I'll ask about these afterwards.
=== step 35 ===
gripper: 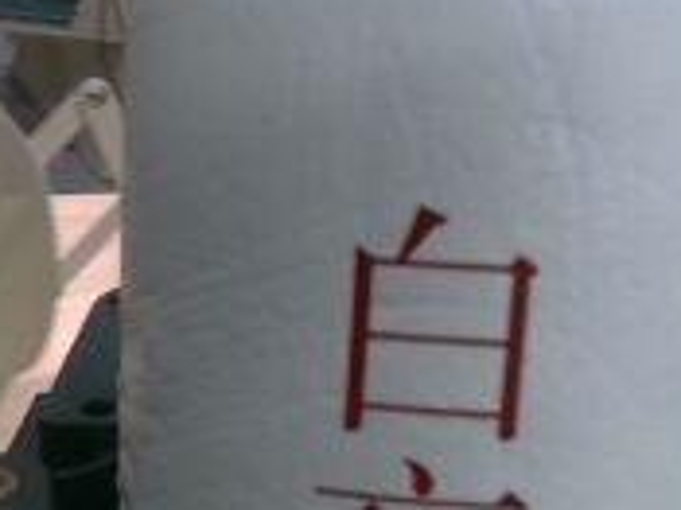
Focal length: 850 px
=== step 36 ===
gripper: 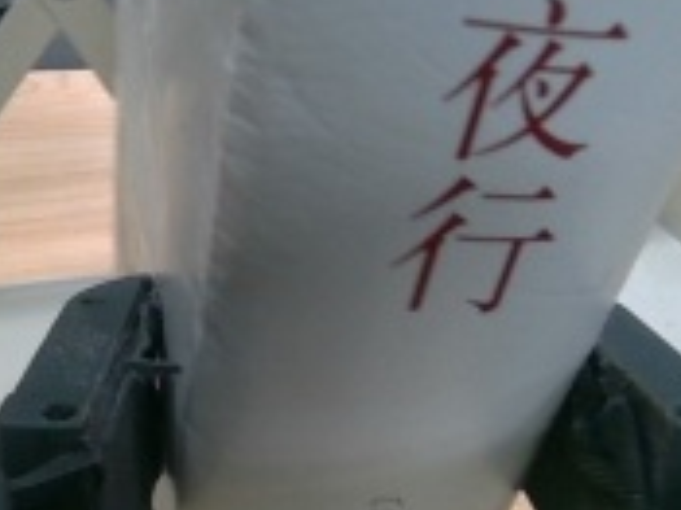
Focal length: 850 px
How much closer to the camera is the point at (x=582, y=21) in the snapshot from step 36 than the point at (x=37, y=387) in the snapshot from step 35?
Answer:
341mm
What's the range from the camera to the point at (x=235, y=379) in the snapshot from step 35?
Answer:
61mm
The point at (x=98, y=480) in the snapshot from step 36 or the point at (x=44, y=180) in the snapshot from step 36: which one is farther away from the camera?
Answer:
The point at (x=44, y=180) in the snapshot from step 36
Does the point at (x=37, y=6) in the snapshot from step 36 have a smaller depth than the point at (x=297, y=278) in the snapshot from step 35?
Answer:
No
